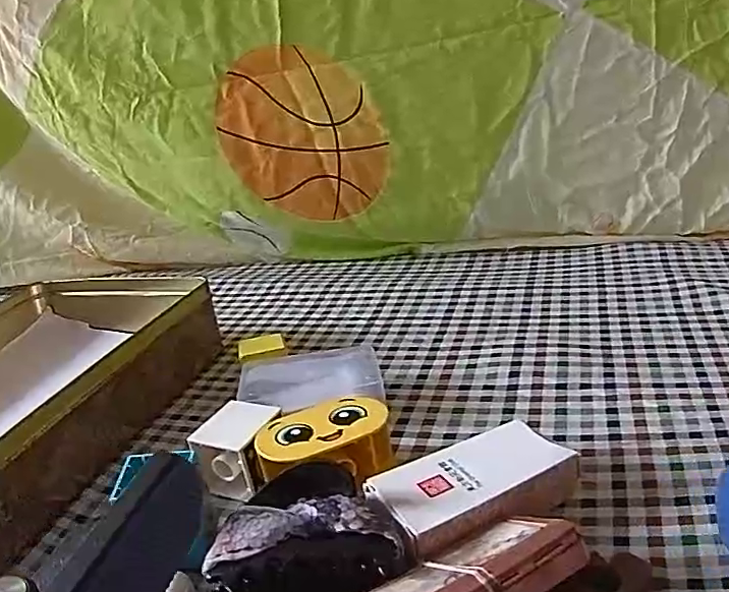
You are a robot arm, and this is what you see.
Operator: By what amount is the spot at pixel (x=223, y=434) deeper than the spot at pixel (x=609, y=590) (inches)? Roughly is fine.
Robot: The spot at pixel (x=223, y=434) sits deeper in the scene than the spot at pixel (x=609, y=590), by 4 in.
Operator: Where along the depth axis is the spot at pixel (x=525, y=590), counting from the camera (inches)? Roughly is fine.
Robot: From the lens, the spot at pixel (x=525, y=590) is about 7 in away.
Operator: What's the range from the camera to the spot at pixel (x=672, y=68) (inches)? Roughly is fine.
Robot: The estimated depth of the spot at pixel (x=672, y=68) from the camera is 18 in.
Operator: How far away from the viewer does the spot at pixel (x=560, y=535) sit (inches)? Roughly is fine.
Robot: The distance between the lens and the spot at pixel (x=560, y=535) is 7 in.
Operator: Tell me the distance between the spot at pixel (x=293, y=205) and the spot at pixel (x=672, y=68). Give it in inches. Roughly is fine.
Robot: From the spot at pixel (x=293, y=205) to the spot at pixel (x=672, y=68) it is 14 in.
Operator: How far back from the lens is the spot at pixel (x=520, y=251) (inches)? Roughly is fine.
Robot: The distance from the camera to the spot at pixel (x=520, y=251) is 21 in.
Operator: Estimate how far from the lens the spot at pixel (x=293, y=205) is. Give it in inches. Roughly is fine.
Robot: From the viewpoint of this photo, the spot at pixel (x=293, y=205) is 22 in away.
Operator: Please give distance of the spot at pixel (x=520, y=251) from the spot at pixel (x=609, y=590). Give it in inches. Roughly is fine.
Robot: The distance from the spot at pixel (x=520, y=251) to the spot at pixel (x=609, y=590) is 15 in.
